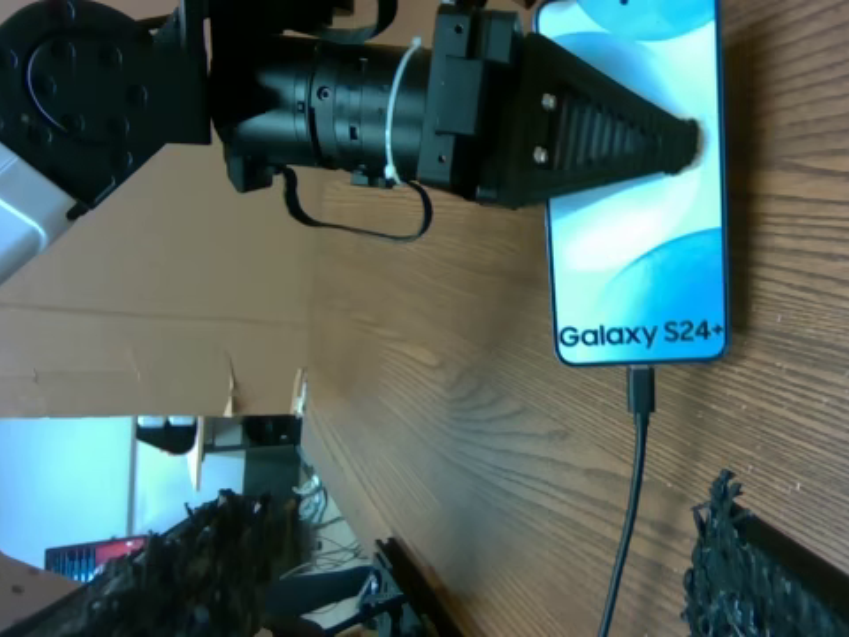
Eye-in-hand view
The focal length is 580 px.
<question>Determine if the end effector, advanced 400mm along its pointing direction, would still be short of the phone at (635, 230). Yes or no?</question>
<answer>no</answer>
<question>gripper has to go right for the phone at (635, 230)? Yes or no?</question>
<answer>yes</answer>
